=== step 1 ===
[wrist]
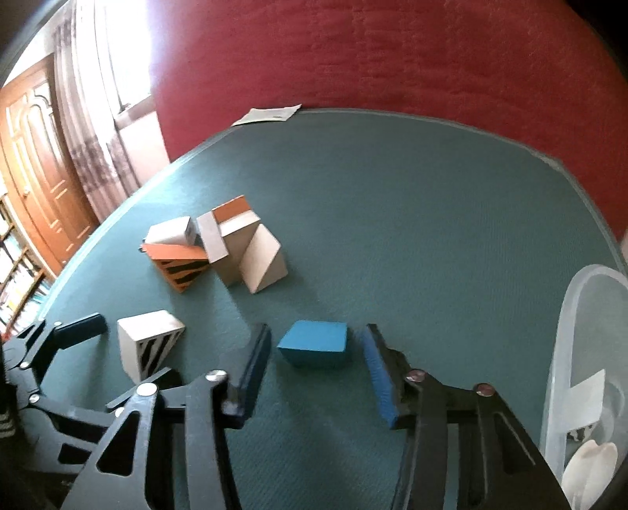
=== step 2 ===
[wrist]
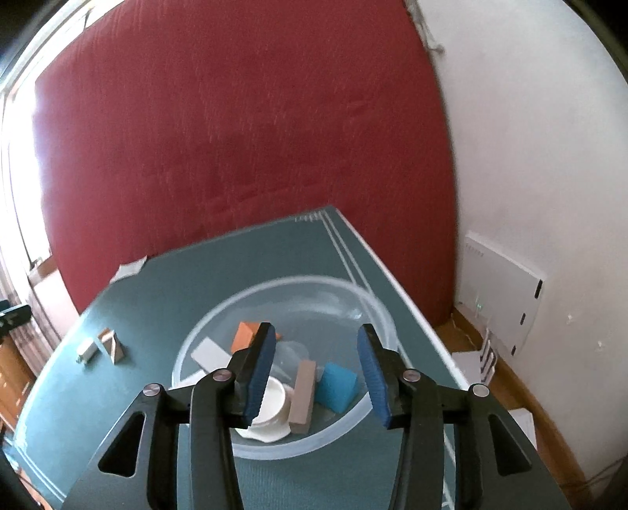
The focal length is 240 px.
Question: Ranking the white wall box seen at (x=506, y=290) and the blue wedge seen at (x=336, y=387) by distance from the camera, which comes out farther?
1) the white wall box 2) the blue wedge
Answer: 1) the white wall box

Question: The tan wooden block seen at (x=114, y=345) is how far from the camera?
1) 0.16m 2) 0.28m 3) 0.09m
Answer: 2) 0.28m

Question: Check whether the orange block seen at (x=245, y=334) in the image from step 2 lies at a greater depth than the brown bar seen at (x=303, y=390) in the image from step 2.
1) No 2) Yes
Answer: 2) Yes

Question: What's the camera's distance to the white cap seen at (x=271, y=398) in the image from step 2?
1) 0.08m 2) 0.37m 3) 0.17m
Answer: 3) 0.17m

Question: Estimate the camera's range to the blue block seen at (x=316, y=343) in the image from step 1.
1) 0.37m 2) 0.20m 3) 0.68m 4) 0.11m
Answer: 4) 0.11m

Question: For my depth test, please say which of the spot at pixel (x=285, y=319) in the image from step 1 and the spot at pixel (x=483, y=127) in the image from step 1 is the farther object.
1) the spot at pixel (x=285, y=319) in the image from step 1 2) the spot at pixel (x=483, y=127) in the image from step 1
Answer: 2) the spot at pixel (x=483, y=127) in the image from step 1

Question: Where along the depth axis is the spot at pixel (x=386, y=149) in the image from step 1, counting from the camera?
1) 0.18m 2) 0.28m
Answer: 2) 0.28m

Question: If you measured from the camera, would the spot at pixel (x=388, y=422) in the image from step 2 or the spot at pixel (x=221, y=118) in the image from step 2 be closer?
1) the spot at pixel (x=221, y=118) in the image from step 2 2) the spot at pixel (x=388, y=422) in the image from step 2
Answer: 2) the spot at pixel (x=388, y=422) in the image from step 2

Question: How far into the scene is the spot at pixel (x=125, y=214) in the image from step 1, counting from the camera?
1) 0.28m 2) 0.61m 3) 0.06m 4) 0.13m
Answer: 1) 0.28m

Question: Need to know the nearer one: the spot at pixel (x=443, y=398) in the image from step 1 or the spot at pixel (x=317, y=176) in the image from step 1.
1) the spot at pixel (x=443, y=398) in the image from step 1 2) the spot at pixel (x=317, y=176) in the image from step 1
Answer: 1) the spot at pixel (x=443, y=398) in the image from step 1

